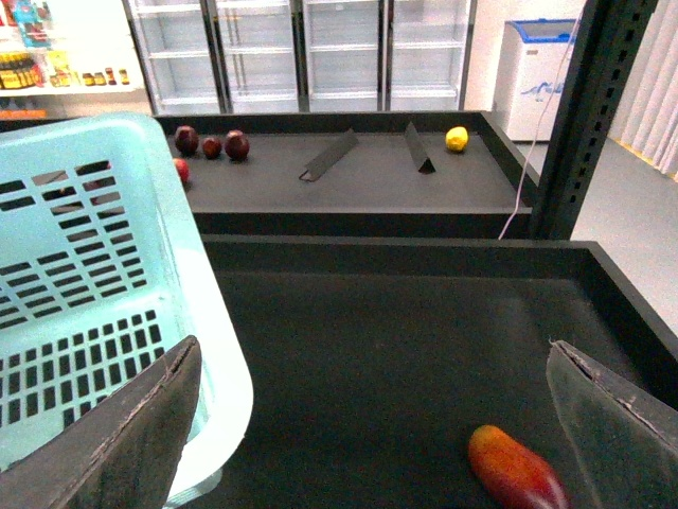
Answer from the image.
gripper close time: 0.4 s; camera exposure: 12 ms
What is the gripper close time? The gripper close time is 0.4 s.
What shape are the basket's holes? Rounded, elongated slots
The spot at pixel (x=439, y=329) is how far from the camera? 68.3 centimeters
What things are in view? A pale green basket, a reddish item, dark red round items, a yellow item, dark display surfaces, white shelves, jars and gripper fingers are in view.
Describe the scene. A gripper camera looks over a dark, mostly empty display surface with a pale green slotted basket on the left and a reddish item near the front. Farther back, a few dark red round items and a yellow one sit on another dark surface. White shelving and a white chest-like unit stand in the background.
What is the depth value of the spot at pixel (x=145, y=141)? 31.2 centimeters
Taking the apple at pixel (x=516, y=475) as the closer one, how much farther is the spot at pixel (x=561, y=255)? 33.1 centimeters
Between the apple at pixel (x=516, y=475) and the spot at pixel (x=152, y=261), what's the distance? 42.4 centimeters
